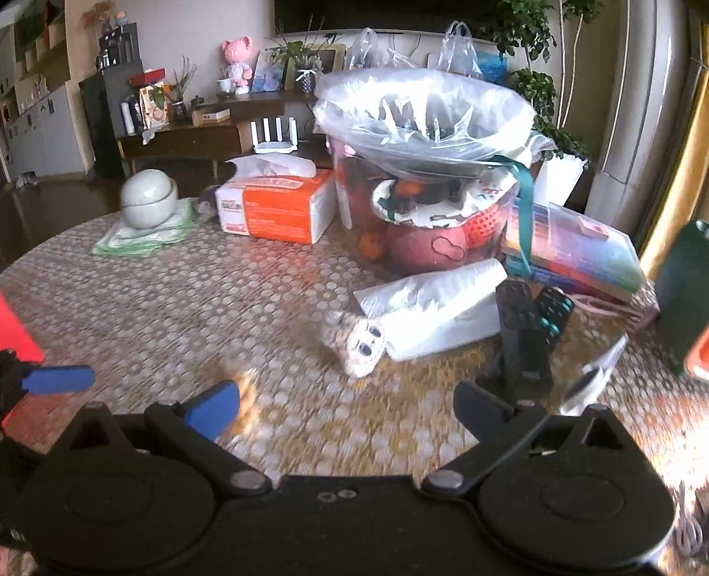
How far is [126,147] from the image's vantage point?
1874mm

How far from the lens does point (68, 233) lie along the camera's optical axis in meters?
0.474

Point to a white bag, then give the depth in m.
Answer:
[436,304], 0.297 m

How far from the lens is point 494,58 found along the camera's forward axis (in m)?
1.201

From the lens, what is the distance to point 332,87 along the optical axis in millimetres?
262

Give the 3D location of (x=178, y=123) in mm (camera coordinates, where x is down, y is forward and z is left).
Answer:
(-1078, 1773, 1122)

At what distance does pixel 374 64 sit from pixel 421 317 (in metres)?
1.425

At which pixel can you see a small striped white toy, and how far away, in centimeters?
(361, 342), 26.0 centimeters

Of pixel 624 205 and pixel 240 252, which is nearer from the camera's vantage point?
pixel 240 252

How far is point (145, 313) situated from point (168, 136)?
1972mm

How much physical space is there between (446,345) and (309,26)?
5.932 ft

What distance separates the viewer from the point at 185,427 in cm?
7.1

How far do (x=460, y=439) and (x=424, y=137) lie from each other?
244 mm

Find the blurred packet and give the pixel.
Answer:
[244,397]

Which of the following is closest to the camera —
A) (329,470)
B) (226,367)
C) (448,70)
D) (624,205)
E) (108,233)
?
(329,470)

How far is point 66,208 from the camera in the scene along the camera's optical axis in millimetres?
1844

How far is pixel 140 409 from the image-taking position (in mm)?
229

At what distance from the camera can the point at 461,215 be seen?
298 mm

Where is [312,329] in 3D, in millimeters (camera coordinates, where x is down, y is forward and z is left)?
(38, 305, 39)

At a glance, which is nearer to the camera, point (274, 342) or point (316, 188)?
point (274, 342)
